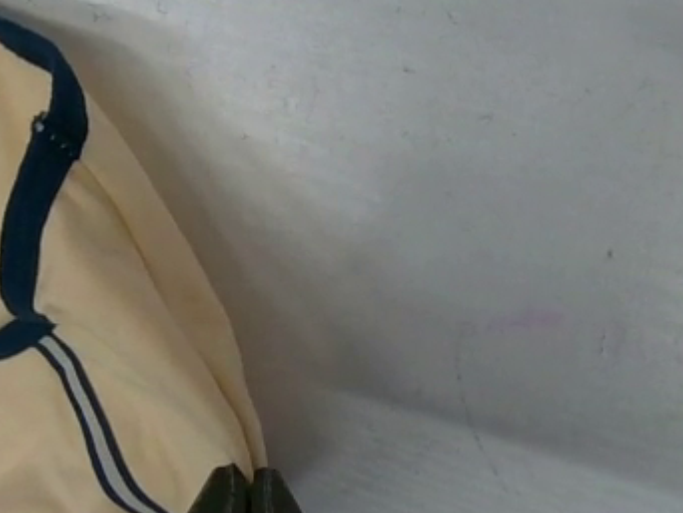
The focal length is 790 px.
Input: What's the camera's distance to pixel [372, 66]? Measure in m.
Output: The depth of pixel [372, 66] is 0.146 m.
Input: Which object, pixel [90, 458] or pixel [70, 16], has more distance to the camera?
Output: As for pixel [90, 458] and pixel [70, 16], the farther away is pixel [90, 458].
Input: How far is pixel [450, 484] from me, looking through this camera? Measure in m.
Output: From the lens, pixel [450, 484] is about 0.174 m away.
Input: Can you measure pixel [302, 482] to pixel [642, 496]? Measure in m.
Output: The vector from pixel [302, 482] to pixel [642, 496] has a length of 0.074 m.
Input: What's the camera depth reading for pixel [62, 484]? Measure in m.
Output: The depth of pixel [62, 484] is 0.197 m.
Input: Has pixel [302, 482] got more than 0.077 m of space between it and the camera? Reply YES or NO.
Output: YES.
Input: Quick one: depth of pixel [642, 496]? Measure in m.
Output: Pixel [642, 496] is at a depth of 0.162 m.
